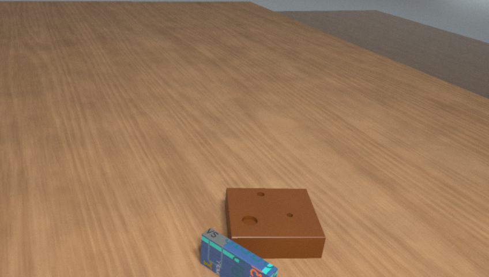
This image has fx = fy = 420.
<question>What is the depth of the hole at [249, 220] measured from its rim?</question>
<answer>about 0.4 cm</answer>
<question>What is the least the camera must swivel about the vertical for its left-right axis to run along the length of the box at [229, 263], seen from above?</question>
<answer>about 38 degrees</answer>
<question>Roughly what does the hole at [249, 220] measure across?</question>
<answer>about 1.3 cm</answer>
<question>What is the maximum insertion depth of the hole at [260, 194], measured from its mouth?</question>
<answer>about 0.4 cm</answer>
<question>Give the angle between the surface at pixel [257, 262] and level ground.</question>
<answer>about 0 degrees</answer>
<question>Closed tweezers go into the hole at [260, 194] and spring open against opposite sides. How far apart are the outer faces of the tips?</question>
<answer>about 0.7 cm</answer>
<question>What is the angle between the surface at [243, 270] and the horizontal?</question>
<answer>about 90 degrees</answer>
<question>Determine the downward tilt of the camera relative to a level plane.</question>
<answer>about 27 degrees</answer>
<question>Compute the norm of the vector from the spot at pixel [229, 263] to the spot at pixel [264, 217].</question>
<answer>about 6.0 cm</answer>
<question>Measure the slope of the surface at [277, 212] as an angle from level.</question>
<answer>about 0 degrees</answer>
